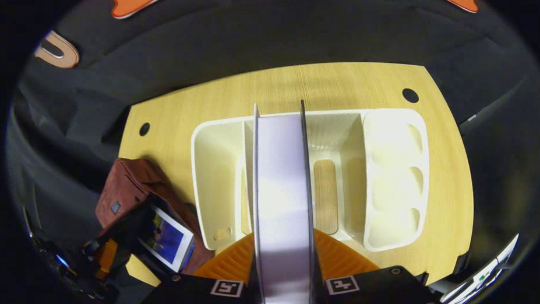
Give me the range from the camera to the bag at pixel [129, 187].
A) 15.5 inches B) 8.5 inches C) 28.1 inches D) 4.7 inches
A)
Depth reading at the book at pixel [283, 214]?
A) 4.6 inches B) 9.2 inches
A)
Hey, which is nearer the camera, the surface at [161, 142] or the rack at pixel [394, 173]?
A) the rack at pixel [394, 173] B) the surface at [161, 142]
A)
Which is farther out, the surface at [226, 110] or the surface at [348, 214]?
A) the surface at [348, 214] B) the surface at [226, 110]
B)
Is the distance from the camera to the surface at [146, 194] smaller than the distance from the camera to the surface at [369, 131]?
A) No B) Yes
A)
Estimate depth: the surface at [267, 216].
A) 2.6 inches B) 4.6 inches C) 8.0 inches
B)
